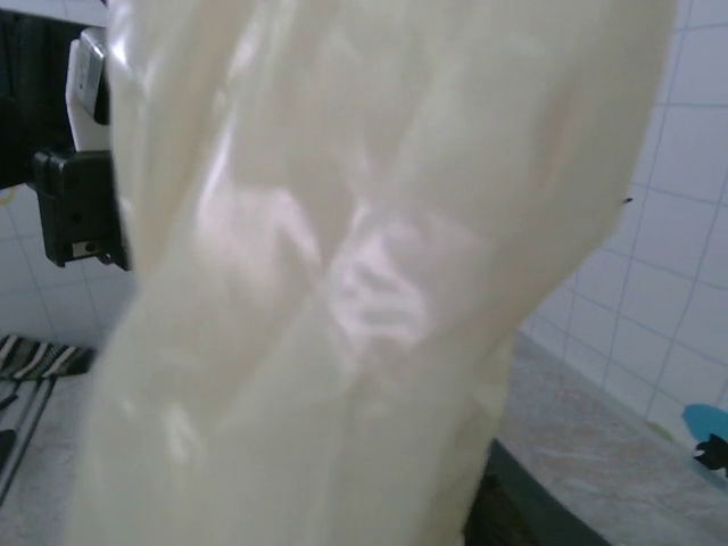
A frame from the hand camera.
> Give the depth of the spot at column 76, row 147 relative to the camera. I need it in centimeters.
Roughly 25.2 centimeters.
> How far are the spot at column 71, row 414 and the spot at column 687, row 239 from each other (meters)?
approx 0.800 meters
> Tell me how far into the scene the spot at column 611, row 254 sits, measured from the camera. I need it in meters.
Estimated at 0.588 meters.
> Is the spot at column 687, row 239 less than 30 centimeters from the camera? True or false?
false
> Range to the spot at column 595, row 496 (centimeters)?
Approximately 45.5 centimeters.
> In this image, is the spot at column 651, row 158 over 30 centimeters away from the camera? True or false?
true
